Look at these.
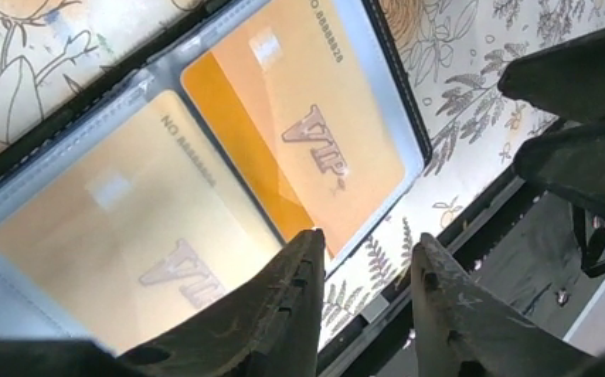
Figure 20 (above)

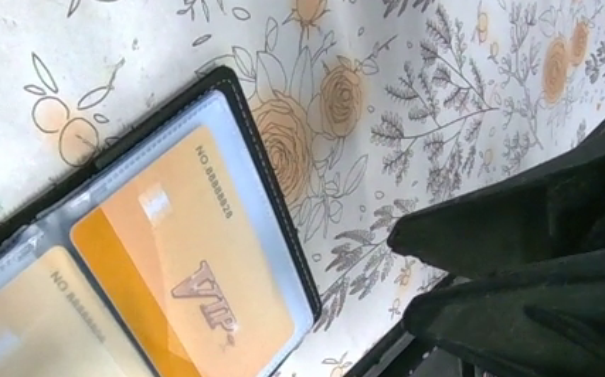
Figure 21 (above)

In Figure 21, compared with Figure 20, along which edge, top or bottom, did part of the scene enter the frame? Top.
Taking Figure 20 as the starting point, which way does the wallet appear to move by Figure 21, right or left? Left.
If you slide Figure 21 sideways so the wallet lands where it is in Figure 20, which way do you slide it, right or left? Right.
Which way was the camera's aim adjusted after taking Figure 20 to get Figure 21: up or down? Up.
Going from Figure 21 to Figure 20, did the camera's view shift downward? Yes.
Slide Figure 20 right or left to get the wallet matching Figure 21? Left.
